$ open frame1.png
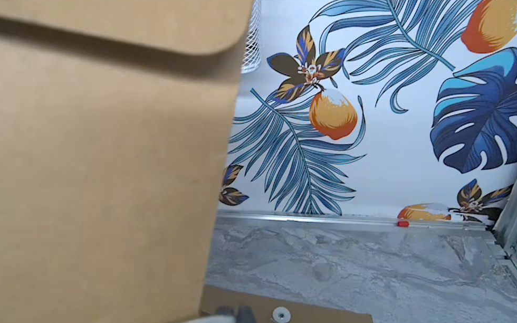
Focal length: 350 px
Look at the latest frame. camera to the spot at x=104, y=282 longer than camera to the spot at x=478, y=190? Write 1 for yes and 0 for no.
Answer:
0
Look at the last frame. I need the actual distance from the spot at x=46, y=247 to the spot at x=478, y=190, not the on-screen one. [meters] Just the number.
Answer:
0.72
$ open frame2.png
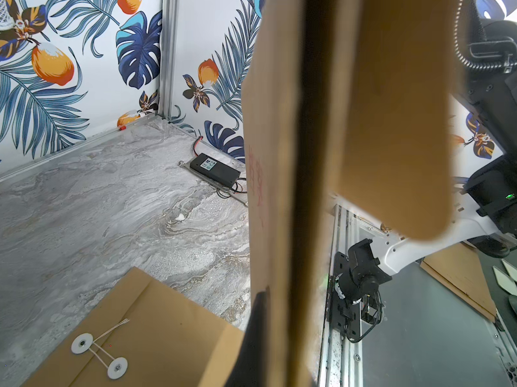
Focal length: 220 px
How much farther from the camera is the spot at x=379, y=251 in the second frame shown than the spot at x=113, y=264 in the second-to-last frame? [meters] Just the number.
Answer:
0.36
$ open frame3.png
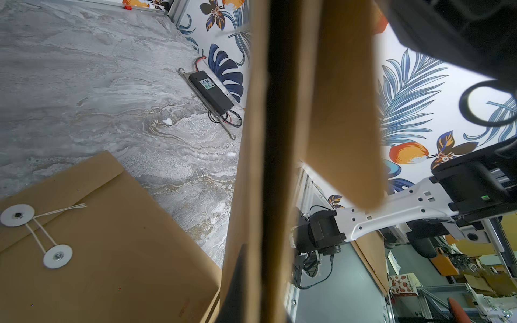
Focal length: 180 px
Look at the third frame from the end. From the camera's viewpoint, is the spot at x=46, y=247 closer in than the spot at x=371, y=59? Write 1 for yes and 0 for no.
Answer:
1
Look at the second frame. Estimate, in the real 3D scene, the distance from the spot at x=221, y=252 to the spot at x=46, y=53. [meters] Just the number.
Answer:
0.53
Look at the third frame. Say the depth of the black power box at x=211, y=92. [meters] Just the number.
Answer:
0.54
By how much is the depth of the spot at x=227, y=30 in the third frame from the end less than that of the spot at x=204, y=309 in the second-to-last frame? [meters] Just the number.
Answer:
0.36
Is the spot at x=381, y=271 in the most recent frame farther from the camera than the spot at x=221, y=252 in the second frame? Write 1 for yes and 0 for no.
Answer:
1
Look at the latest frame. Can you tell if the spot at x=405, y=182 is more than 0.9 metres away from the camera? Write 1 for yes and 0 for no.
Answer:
0
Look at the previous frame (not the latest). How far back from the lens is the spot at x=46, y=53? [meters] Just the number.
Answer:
0.46
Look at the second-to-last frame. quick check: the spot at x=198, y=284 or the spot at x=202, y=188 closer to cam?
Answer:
spot at x=198, y=284
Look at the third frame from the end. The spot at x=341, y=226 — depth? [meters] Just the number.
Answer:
0.66
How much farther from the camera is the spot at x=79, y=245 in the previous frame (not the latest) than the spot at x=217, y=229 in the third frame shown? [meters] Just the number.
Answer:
0.06
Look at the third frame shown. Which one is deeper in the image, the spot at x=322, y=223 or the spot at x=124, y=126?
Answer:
spot at x=322, y=223
